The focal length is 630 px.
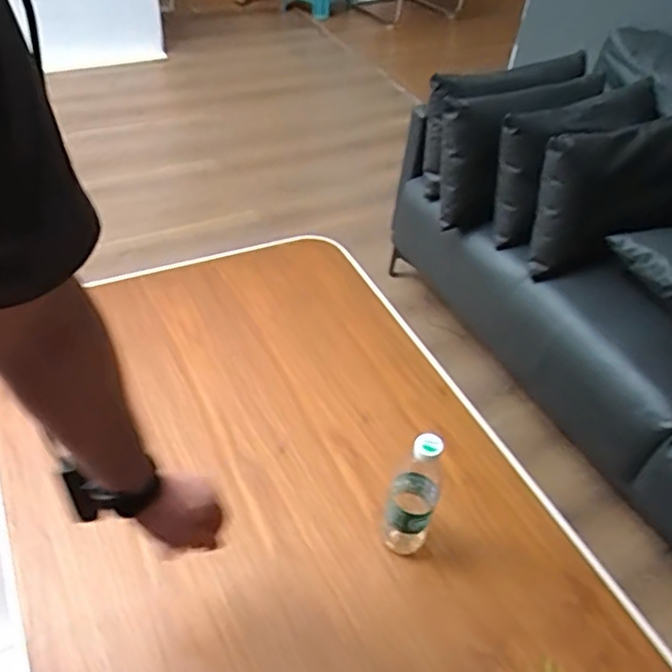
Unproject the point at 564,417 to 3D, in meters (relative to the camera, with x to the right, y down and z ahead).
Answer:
(0.615, 0.219, 1.703)

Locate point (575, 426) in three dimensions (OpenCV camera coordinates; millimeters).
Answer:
(630, 239, 1670)

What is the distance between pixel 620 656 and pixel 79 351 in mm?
781

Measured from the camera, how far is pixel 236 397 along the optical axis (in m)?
1.092

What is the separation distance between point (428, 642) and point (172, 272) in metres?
0.863

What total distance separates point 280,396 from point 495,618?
48.5 centimetres

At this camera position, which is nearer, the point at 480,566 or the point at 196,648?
the point at 196,648

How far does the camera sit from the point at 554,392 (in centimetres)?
166.6

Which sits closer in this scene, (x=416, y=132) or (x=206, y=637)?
(x=206, y=637)

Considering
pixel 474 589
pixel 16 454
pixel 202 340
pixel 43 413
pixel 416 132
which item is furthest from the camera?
pixel 416 132

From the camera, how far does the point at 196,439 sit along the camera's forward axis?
1.023m

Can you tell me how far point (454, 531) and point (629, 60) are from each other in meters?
1.537

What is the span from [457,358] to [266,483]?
119.6 cm

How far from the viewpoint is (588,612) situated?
867mm

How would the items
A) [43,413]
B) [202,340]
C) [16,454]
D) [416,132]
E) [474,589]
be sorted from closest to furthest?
[43,413] → [474,589] → [16,454] → [202,340] → [416,132]

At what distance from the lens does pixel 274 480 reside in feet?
3.202

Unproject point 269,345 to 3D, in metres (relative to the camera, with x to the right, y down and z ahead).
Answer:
(-0.126, 0.018, 1.191)

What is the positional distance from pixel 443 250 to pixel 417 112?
0.416 metres

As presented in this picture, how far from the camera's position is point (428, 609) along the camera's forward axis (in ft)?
2.822

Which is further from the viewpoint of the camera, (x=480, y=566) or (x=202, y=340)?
(x=202, y=340)

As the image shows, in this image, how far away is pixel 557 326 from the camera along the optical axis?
61.62 inches

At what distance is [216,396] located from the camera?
1090mm

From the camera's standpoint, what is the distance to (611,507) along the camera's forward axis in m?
1.576
